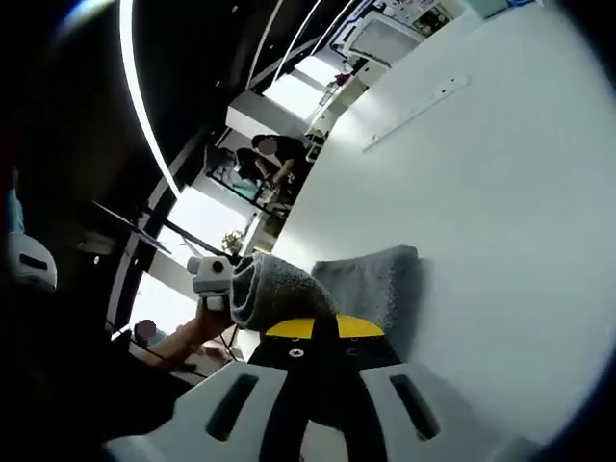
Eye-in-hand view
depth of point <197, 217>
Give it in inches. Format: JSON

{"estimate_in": 155.1}

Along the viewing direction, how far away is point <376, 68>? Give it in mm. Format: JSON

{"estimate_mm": 1844}

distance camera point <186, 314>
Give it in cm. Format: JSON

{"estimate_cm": 315.6}

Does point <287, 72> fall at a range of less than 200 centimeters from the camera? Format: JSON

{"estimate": false}

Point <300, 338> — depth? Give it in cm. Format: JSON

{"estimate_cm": 8.2}

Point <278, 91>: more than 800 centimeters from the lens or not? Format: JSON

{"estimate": false}

